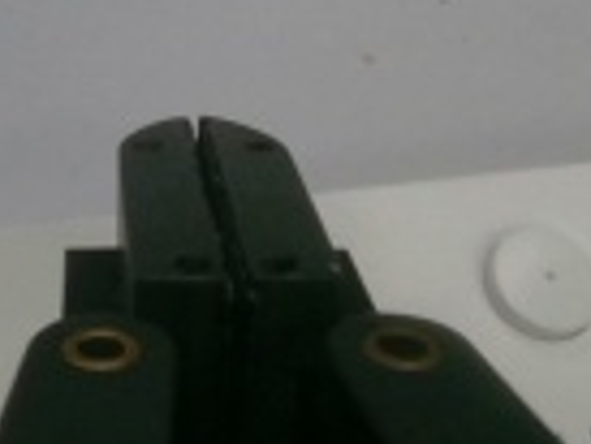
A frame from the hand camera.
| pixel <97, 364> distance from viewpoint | 69 millimetres |
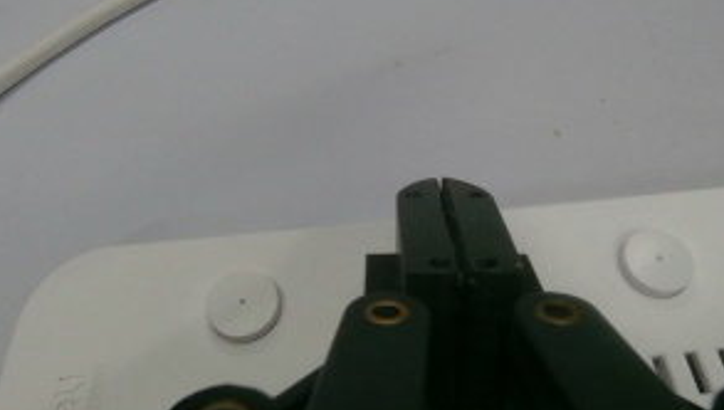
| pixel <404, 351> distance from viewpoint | 64 millimetres |
